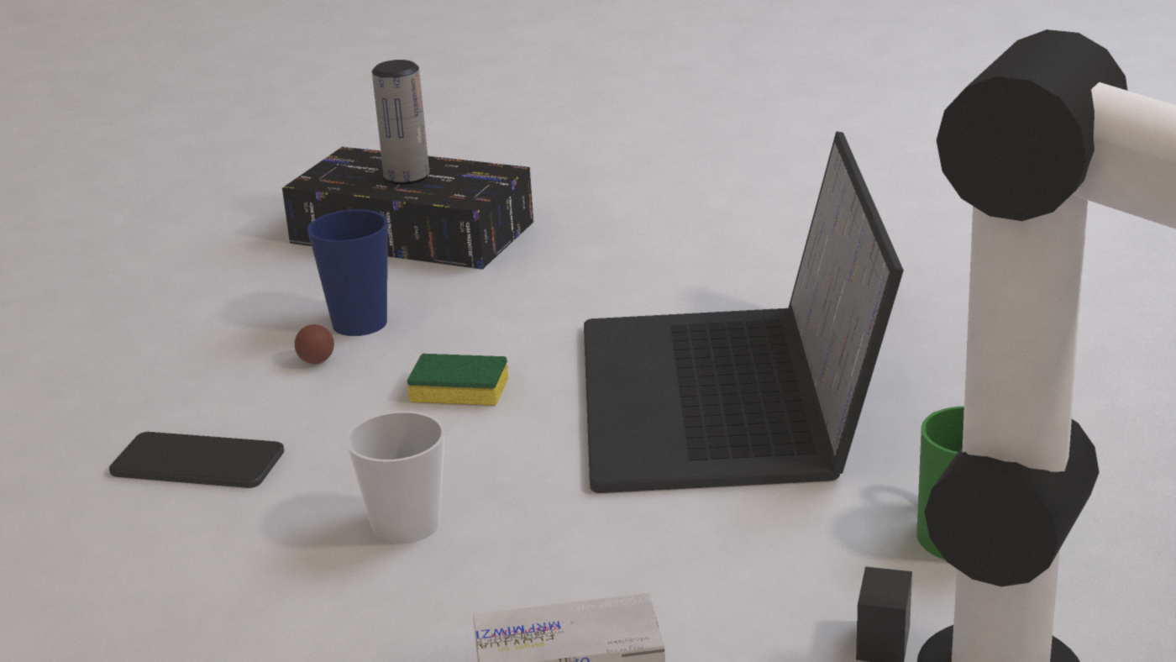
distance camera the can near (401, 121)
a. 3.83 m b. 1.92 m
Answer:
b. 1.92 m
Camera-to-ball near (314, 344) range?
a. 1.70 m b. 2.93 m c. 0.99 m
Answer:
a. 1.70 m
What's the camera's distance to the point at (33, 22)?
a. 1.60 m b. 2.89 m
Answer:
b. 2.89 m
Would the point at (459, 65) be farther from the viewpoint than the point at (785, 341)?
a. No b. Yes
Answer:
b. Yes
From where this photo was taken, how far away is the sponge near (458, 379)?
a. 1.63 m b. 2.49 m c. 1.06 m d. 0.70 m
Answer:
a. 1.63 m
